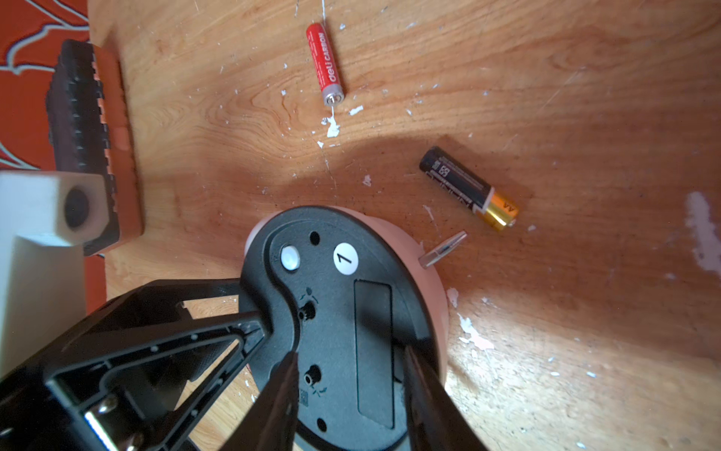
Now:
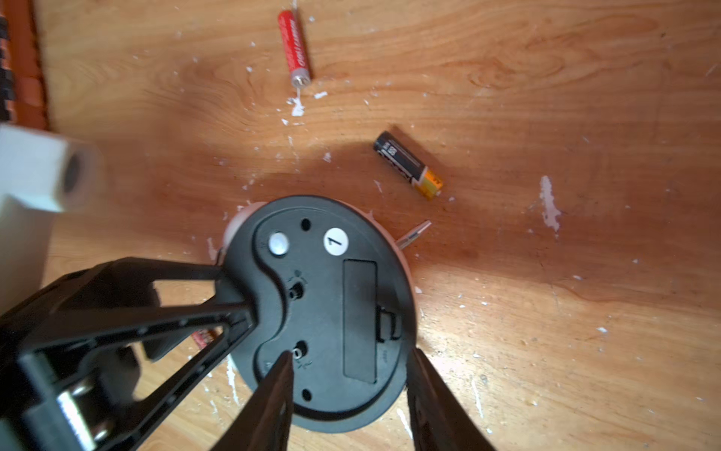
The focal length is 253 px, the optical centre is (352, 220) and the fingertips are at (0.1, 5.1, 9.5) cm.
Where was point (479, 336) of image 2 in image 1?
[584, 419]
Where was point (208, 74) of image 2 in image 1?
[248, 104]
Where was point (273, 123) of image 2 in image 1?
[309, 146]
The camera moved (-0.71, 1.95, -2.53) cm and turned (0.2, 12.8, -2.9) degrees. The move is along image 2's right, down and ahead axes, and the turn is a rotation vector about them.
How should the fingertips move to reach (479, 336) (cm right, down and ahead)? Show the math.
Same point in image 1: (584, 419)
Lens distortion: small
Without the rotation = (584, 419) rotated by (-0.2, -12.8, 2.9) degrees = (489, 399)
Shift in y = 399 − 336 = 63 px
Pixels from centre = 399 − 220 = 179 px
Depth = (focal length × move down − pixels from centre × move ahead) ÷ shift = (253 × 1.95 − 179 × (-2.53)) ÷ 63 = (493.35 − (-452.87)) ÷ 63 = 946.22 ÷ 63 = 15.0 cm
Right of the camera ≈ 7.6 cm
Down from the camera ≈ 6.5 cm
Offset = (right, down, depth) − fingertips = (7.6, 6.5, 15.0) − (0.1, 5.1, 9.5) = (7.5, 1.4, 5.5) cm
Would closing now pinch that exact spot? no
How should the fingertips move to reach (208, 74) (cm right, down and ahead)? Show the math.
Same point in image 1: (248, 104)
Lens distortion: small
Without the rotation = (248, 104) rotated by (-0.2, -12.8, 2.9) degrees = (181, 83)
Shift in x = 181 − 208 = -27 px
Pixels from centre = 181 − 352 = -171 px
Depth = (focal length × move right − pixels from centre × move ahead) ÷ shift = (253 × (-0.71) − (-171) × (-2.53)) ÷ (-27) = (-179.63 − 432.63) ÷ (-27) = -612.26 ÷ (-27) = 22.7 cm
Right of the camera ≈ -12.9 cm
Down from the camera ≈ -12.1 cm
Offset = (right, down, depth) − fingertips = (-12.9, -12.1, 22.7) − (0.1, 5.1, 9.5) = (-13.0, -17.2, 13.2) cm
Would closing now pinch that exact spot? no
